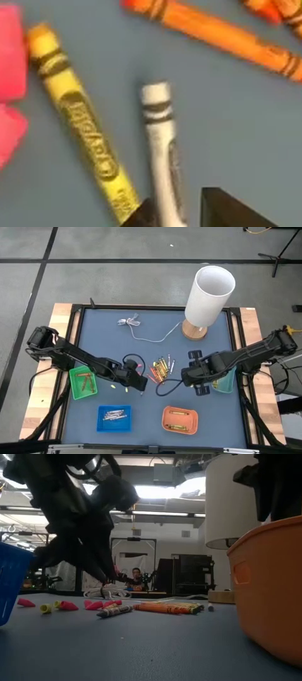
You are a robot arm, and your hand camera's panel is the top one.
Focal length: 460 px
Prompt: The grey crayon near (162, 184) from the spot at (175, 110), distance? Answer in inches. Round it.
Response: 1 in

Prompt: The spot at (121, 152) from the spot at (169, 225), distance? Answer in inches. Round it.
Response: 1 in

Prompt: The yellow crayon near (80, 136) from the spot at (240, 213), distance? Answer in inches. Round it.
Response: 2 in

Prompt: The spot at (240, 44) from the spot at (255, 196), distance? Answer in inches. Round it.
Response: 2 in

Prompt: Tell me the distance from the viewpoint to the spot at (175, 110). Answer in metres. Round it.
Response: 0.15 m

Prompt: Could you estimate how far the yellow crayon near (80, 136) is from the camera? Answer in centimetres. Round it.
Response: 13 cm

